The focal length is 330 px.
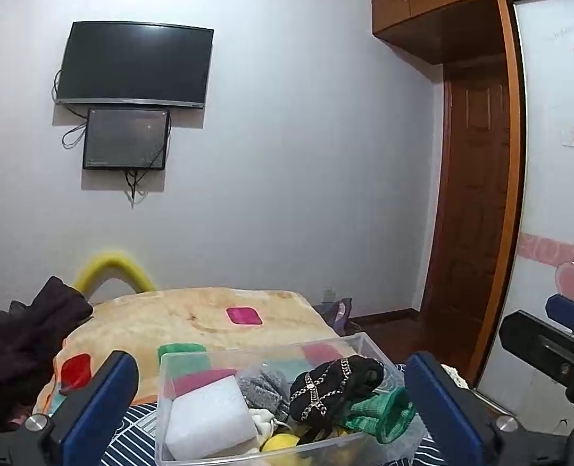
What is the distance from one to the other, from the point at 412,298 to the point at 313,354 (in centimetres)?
228.6

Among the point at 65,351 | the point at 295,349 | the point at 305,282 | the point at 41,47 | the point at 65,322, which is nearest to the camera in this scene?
the point at 295,349

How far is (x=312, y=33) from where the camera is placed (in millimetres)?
1695

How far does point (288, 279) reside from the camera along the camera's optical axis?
189.1 cm

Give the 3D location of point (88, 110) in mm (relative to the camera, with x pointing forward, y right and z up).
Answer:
(1217, -891, 579)

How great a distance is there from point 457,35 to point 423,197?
1217 millimetres

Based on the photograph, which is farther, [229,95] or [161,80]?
[229,95]

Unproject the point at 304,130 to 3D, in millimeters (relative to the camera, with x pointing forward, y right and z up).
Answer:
(1776, 98, 576)

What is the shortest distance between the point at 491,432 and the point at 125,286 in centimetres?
166.0

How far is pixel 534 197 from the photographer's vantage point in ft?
3.502

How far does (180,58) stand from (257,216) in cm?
91.8

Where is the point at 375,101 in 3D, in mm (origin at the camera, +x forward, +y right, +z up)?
(1964, 580, 861)

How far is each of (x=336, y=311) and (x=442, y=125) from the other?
158.8 cm

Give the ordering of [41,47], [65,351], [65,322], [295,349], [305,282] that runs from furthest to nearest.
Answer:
[305,282]
[41,47]
[65,322]
[65,351]
[295,349]

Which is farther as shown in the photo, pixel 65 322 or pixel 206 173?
pixel 206 173

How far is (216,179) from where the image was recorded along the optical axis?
160.4 centimetres

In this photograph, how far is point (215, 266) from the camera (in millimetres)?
1677

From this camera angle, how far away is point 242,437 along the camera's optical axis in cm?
23.7

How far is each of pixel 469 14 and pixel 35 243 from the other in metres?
2.540

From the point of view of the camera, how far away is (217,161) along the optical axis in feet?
5.219

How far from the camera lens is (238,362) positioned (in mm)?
362

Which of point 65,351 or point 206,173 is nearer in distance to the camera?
point 65,351

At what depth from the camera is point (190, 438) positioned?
0.221 meters
